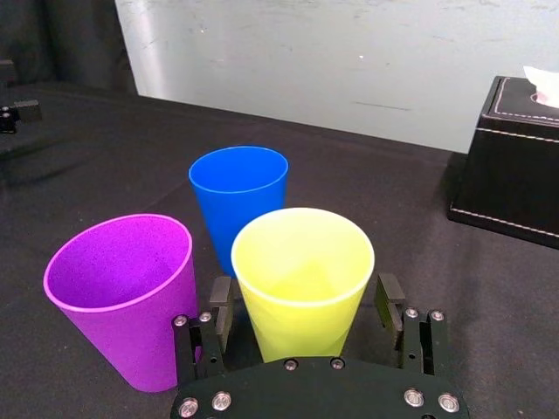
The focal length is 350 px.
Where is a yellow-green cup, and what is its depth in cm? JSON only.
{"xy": [303, 261], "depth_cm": 19.2}
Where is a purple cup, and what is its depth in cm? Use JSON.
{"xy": [120, 278], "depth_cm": 19.0}
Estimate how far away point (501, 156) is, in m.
0.254
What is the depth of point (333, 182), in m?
0.359
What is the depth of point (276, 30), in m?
0.716
